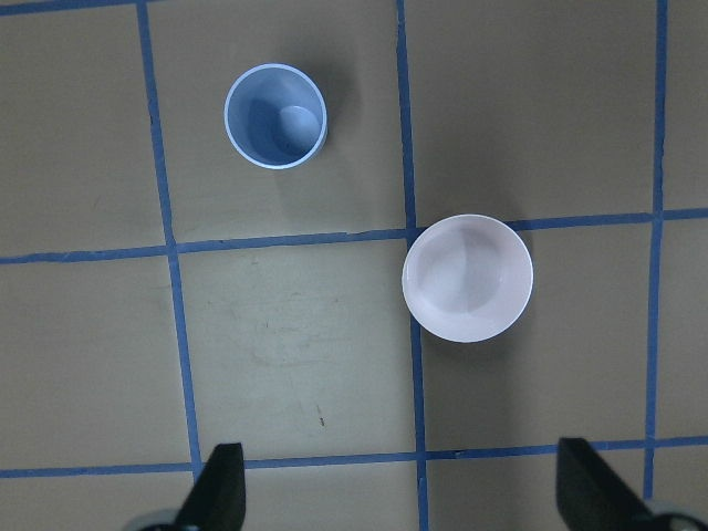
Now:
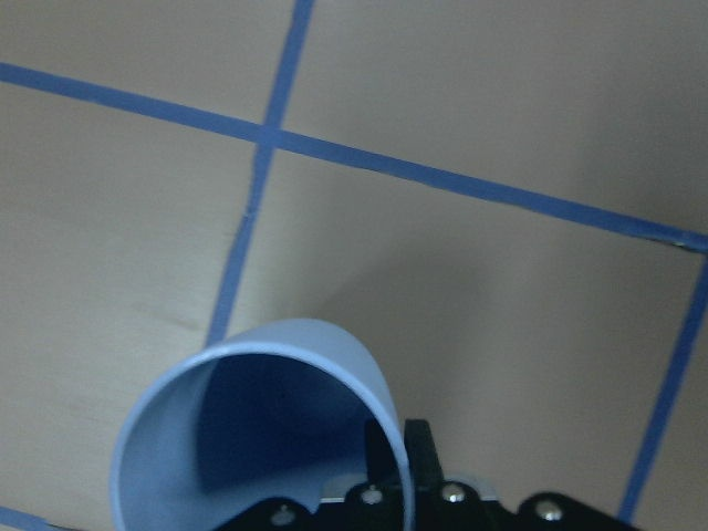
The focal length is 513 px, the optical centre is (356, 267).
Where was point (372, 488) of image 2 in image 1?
on the gripper
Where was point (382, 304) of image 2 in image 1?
[462, 84]
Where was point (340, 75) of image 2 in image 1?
out of view
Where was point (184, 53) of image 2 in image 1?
out of view
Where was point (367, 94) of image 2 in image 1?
out of view
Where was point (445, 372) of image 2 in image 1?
[507, 112]
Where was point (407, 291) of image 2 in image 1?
[474, 72]
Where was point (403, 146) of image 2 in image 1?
out of view
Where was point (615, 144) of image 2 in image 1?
out of view
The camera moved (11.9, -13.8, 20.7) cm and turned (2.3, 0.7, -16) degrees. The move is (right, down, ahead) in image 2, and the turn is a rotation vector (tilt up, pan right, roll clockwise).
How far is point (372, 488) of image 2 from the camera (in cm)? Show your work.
In image 1: it moves with the camera, so can't triangulate
Depth: about 11.4 cm
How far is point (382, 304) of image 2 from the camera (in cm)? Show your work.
In image 1: (462, 84)
Lens distortion: small
Corrected for the turn = (462, 84) rotated by (-2.3, -0.7, 16) degrees = (497, 142)
Disparity in y = 142 - 304 = -162 px
Pixels from centre = 142 - 267 = -125 px
Depth = (focal length * move down - pixels from centre * move ahead) / disparity = (513 * (-13.8) - (-125) * 20.7) / (-162) = (-7079.4 - (-2587.5)) / (-162) = -4491.9 / (-162) = 27.7 cm
